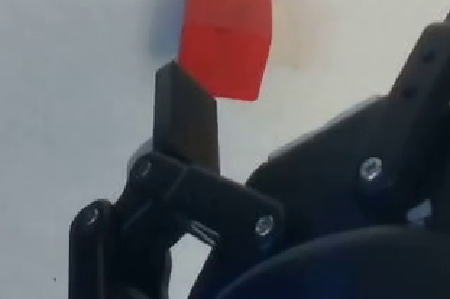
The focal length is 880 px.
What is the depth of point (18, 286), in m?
0.702
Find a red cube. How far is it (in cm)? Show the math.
Pixel: (227, 12)
Endpoints: (182, 33), (269, 42)
Apparent span = sqrt((269 - 182)^2 + (42 - 33)^2) = 87 px
True span ≈ 4.7 cm
Depth = focal length * true span / apparent span = 880 * 4.7 / 87 = 47.5 cm
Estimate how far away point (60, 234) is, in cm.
65.9
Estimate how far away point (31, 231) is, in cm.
65.8
